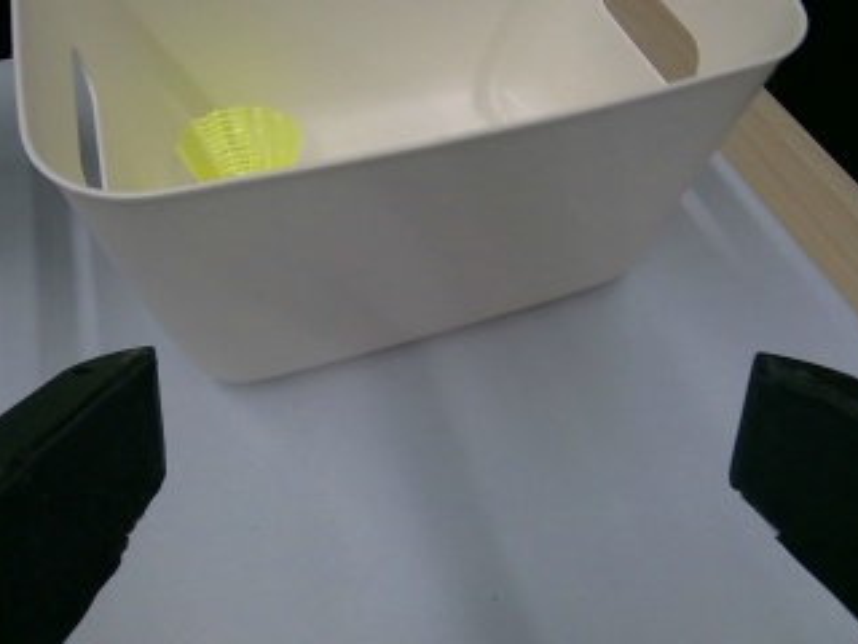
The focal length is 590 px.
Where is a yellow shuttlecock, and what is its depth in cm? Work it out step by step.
Location: (237, 138)
Opposite edges: (181, 150), (297, 131)
Apparent span = √((297 - 181)² + (150 - 131)²) = 118 px
Actual span ≈ 6.1 cm
Distance = focal length · actual span / apparent span = 590 · 6.1 / 118 = 30.5 cm
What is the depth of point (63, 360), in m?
0.290
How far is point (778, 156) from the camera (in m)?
0.400
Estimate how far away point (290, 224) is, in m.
0.178
